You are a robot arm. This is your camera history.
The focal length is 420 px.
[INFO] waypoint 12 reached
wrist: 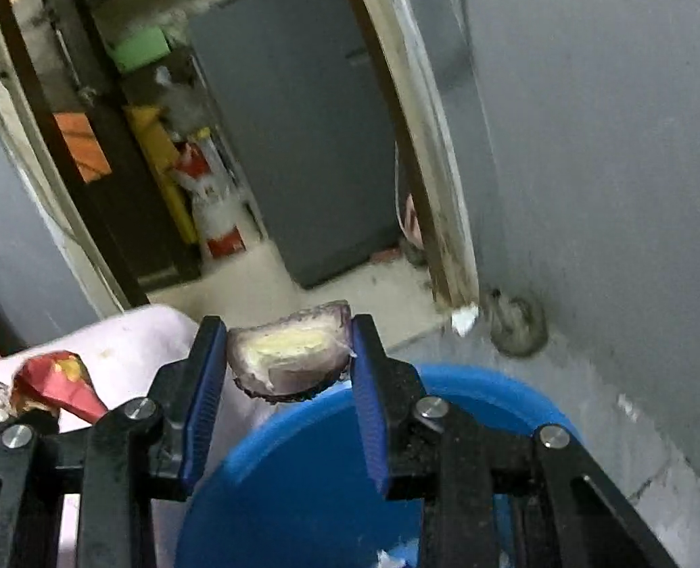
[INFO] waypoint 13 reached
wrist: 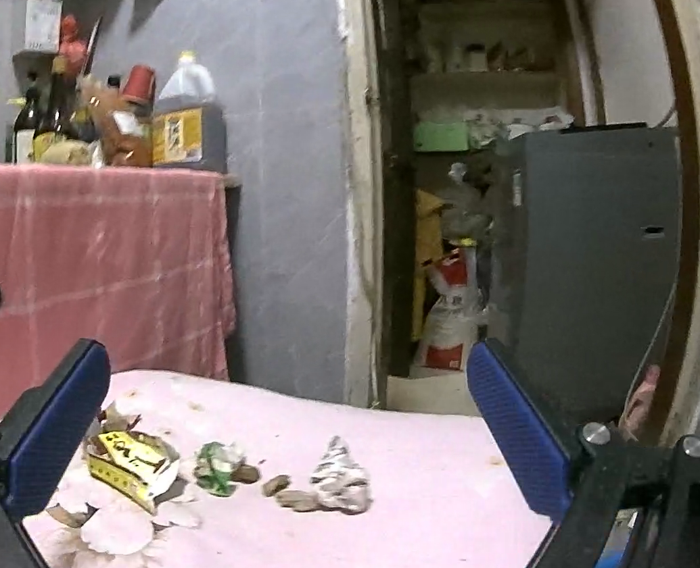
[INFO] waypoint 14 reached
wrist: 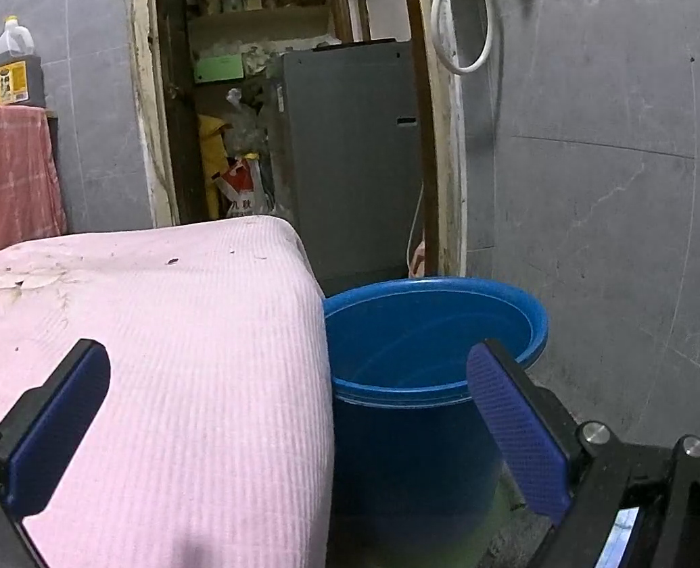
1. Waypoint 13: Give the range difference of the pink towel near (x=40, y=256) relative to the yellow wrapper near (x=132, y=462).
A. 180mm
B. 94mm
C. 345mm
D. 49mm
B
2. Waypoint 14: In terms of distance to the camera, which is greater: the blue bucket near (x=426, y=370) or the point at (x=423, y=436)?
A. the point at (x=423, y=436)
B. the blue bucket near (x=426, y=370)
B
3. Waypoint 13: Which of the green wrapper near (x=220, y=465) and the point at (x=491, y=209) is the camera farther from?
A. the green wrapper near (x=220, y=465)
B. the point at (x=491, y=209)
B
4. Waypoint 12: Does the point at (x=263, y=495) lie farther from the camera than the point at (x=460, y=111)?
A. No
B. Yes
A
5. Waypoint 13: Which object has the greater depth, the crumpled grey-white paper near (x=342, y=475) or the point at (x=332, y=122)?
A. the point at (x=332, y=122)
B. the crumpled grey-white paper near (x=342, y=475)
A
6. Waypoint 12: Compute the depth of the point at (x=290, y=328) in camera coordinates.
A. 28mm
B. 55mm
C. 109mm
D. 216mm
C
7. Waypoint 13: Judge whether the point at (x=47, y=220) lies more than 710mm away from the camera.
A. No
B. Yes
A
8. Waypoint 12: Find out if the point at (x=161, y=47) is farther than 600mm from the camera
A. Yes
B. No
A
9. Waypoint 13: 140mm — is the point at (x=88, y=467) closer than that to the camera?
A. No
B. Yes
A
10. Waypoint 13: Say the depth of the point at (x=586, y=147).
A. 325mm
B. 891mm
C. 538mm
B
